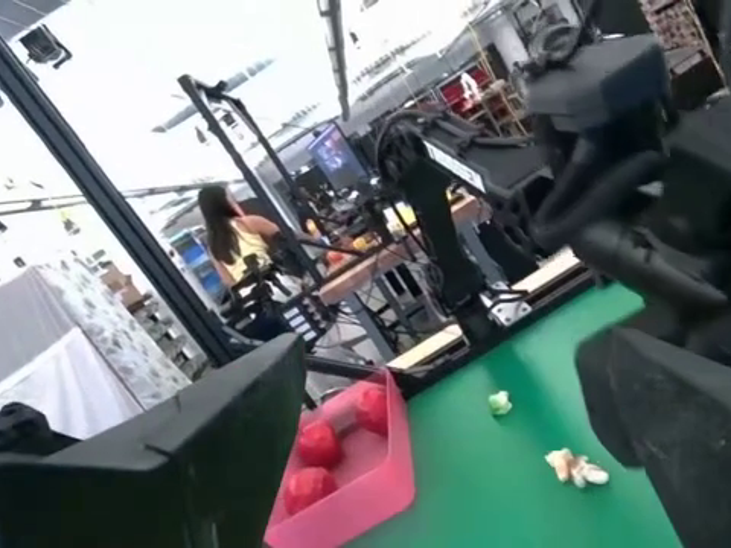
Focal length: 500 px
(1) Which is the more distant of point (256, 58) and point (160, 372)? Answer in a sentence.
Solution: Checking point (256, 58) against point (160, 372), the farther from the camera turns out to be point (256, 58).
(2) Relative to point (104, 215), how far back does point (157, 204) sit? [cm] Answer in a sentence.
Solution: Along the optical axis, point (157, 204) is offset behind point (104, 215) by 416 centimeters.
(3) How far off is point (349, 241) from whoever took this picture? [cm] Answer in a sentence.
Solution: Along the camera's viewing axis, point (349, 241) is 278 centimeters out.
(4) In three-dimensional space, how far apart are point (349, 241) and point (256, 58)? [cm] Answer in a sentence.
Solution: The vector from point (349, 241) to point (256, 58) has a length of 298 centimeters.
